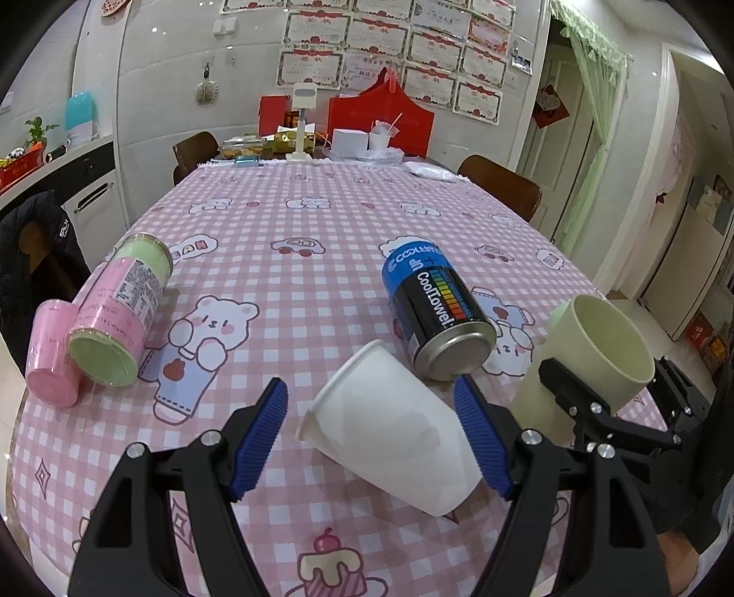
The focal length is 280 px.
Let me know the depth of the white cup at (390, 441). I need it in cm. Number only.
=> 11.8
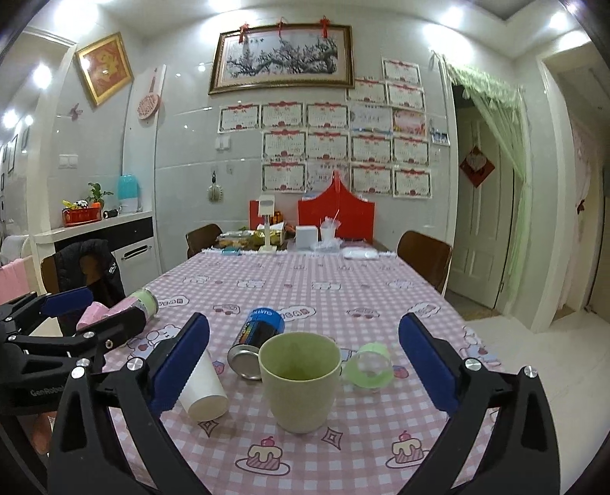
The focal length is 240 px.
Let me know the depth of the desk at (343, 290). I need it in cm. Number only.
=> 61.1
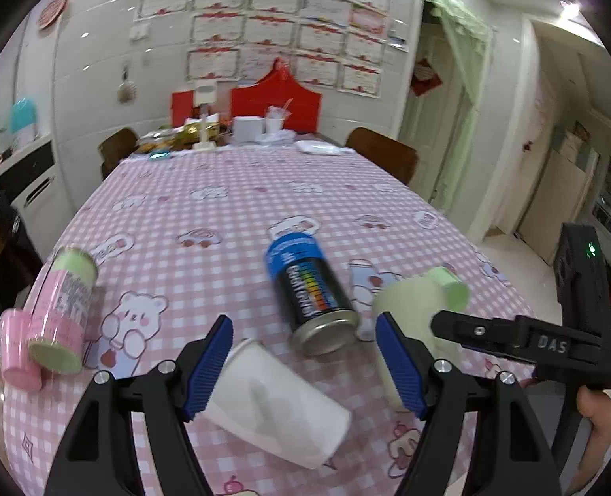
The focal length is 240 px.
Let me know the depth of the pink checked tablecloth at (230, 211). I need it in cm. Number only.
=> 40.4
